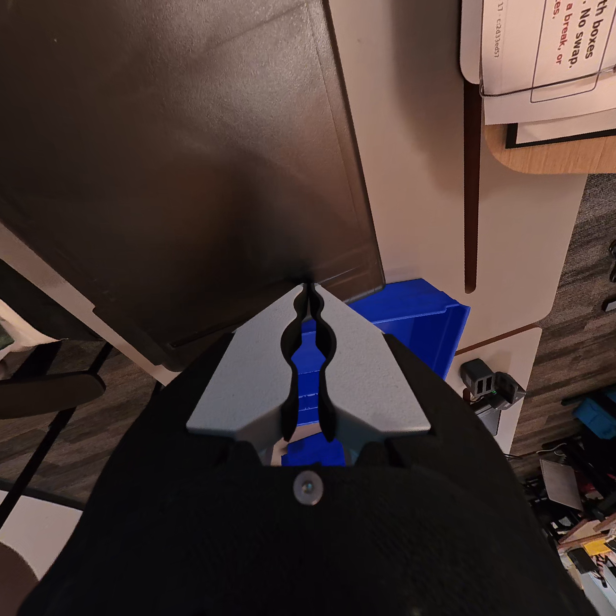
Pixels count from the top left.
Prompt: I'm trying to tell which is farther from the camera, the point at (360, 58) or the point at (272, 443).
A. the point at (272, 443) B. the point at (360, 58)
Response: B

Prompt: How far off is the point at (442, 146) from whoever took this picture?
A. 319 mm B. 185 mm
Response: A

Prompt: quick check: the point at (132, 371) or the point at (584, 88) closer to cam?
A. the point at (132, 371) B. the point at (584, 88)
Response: B

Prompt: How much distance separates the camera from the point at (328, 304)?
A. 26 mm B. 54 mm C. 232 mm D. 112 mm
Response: D

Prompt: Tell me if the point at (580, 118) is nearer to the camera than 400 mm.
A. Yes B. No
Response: A

